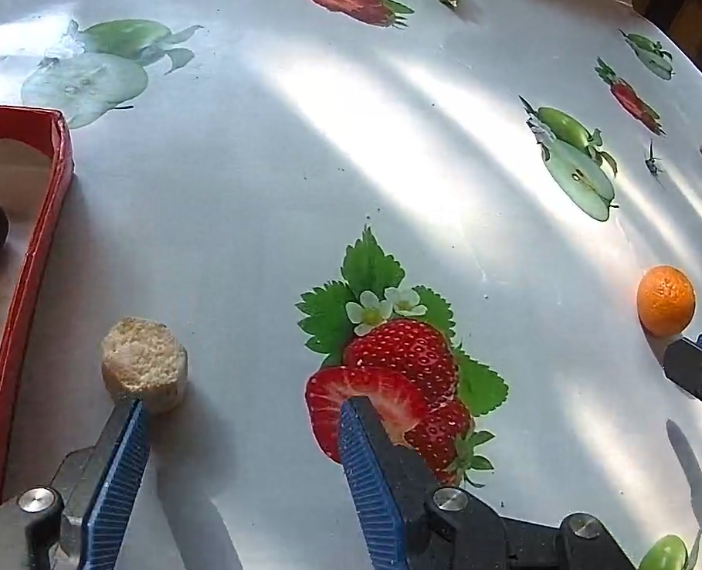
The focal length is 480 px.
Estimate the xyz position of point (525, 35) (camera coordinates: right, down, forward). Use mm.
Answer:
(154, -198, 335)

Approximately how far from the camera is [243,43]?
0.220m

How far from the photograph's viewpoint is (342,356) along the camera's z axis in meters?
0.153

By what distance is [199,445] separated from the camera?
0.412 ft

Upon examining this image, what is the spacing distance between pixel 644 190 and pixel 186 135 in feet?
0.944

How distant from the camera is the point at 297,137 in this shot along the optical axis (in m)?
0.194

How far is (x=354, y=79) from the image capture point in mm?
227

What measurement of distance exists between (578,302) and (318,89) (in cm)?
15.6

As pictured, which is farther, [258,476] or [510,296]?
[510,296]

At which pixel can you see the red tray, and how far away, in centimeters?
(28, 273), 10.4 centimeters

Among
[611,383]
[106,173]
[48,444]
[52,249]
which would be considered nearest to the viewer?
[48,444]

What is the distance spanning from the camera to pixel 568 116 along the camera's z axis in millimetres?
286

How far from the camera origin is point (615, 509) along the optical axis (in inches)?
6.25

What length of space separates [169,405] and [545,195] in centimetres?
20.2

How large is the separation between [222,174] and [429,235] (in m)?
0.085

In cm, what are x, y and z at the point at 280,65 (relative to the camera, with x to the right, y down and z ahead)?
(-3.1, -10.9, 21.7)

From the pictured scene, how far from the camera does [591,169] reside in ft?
0.859

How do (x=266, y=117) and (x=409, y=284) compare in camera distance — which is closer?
(x=409, y=284)

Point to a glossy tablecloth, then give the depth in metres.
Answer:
(267, 150), 0.186 metres
